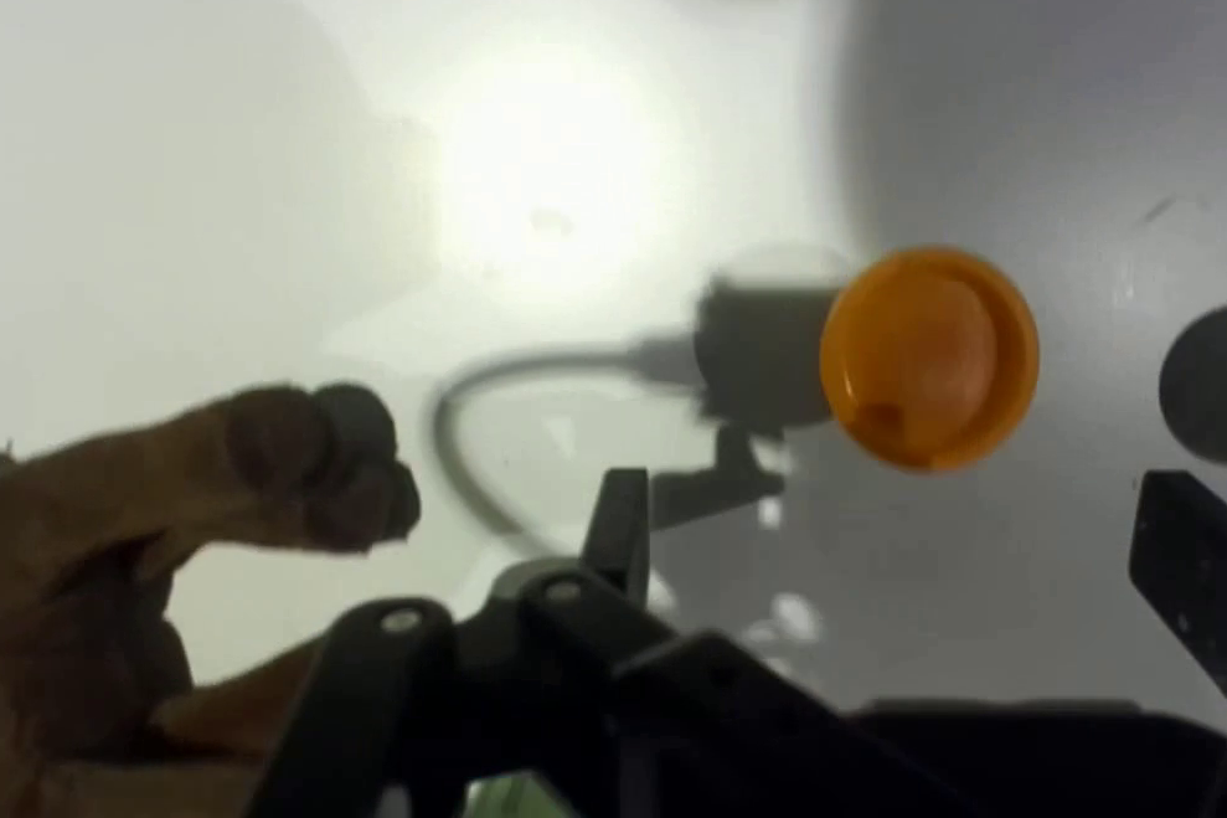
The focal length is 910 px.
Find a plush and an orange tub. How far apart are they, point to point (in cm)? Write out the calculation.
Plush: pixel (88, 546), depth: about 22.1 cm
Orange tub: pixel (928, 360), depth: about 21.1 cm
Gap across the image: about 20.6 cm
Depth gap = 22.1 - 21.1 = 1.0 cm
Distance = sqrt(gap across the image^2 + depth gap^2) = sqrt(20.6^2 + 1.0^2) = 20.6 cm
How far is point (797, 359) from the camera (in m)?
0.265
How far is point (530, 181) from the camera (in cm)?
25.5
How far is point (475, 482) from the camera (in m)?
0.269
